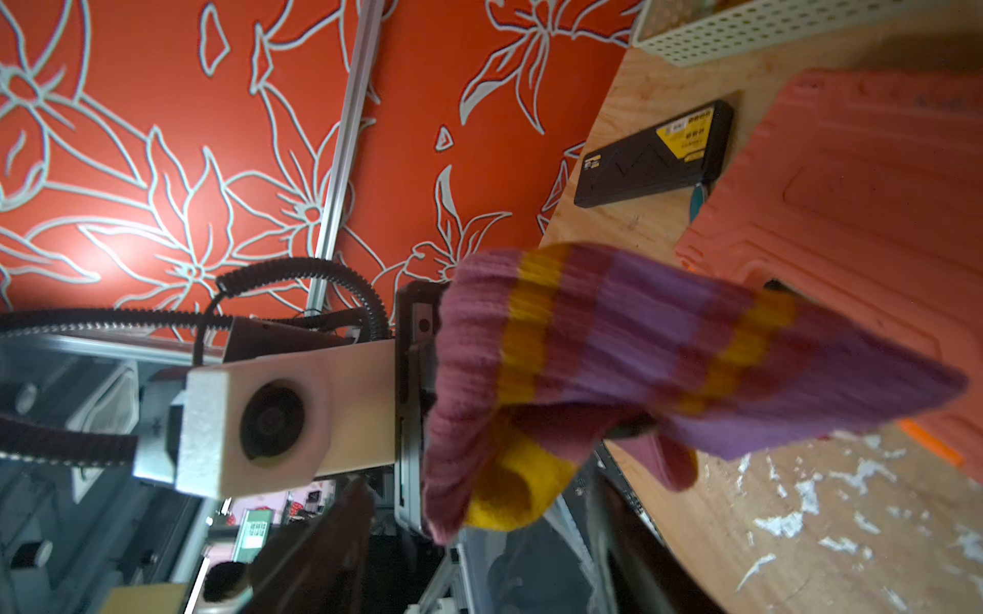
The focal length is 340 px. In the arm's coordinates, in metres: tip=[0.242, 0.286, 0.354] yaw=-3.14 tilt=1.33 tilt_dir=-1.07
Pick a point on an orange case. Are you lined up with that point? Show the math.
Orange case: at (841, 210)
Spot straight below the gripper: (939, 521)
Error right in the image: about 0.055 m, ignoring height (the point only appears left of the landing spot because of the viewpoint)
Error up in the image: about 0.186 m
Image right, in the arm's axes = (cos(yaw), sin(yaw)) = (cos(-3.14), sin(-3.14)) = (-1.000, -0.002)
Image up, in the arm's axes = (-sin(yaw), cos(yaw)) = (0.002, -1.000)
Move = error right * image right + error up * image up = 0.055 * (-1.000, -0.002) + 0.186 * (0.002, -1.000) = (-0.055, -0.186) m
New position = tip + move = (0.242, 0.286) + (-0.055, -0.186) = (0.187, 0.100) m
Length of the move = sqrt((-0.055)^2 + (-0.186)^2) = 0.194 m
Lined up (within 0.02 m)? 0.194 >= 0.02, so no
